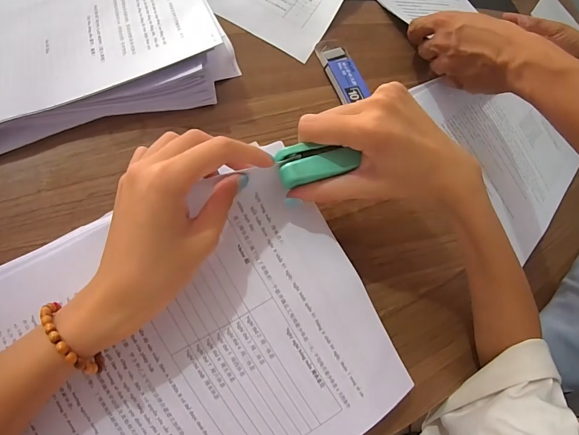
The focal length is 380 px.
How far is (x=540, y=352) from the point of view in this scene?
246 mm

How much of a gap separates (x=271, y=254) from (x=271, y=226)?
0.019 m

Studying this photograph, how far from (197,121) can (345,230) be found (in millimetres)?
152

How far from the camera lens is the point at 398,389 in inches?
9.96

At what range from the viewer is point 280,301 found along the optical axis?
243mm

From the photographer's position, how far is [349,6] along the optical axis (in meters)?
0.384

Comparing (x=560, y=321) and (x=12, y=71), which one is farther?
(x=560, y=321)

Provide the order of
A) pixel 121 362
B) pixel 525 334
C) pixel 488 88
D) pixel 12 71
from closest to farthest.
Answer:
pixel 121 362
pixel 12 71
pixel 525 334
pixel 488 88

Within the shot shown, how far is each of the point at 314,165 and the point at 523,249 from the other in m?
0.284

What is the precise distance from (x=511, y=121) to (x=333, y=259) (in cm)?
33.2

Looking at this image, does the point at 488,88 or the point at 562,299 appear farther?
the point at 562,299

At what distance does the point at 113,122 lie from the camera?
269 mm

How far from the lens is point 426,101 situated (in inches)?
14.39

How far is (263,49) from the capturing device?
12.95 inches

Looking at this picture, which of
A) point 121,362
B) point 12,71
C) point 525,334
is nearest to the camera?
point 121,362

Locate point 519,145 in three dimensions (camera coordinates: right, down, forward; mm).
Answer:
(294, -86, 409)

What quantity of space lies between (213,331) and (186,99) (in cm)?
17.5

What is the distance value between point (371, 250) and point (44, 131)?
28.2 centimetres

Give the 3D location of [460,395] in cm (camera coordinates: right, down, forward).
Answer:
(15.7, 16.3, 29.0)

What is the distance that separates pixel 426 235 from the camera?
0.331 meters

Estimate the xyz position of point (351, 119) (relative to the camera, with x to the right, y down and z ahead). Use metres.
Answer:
(0.036, -0.056, 0.211)

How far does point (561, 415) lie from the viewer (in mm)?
190

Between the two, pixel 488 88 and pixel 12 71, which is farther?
pixel 488 88
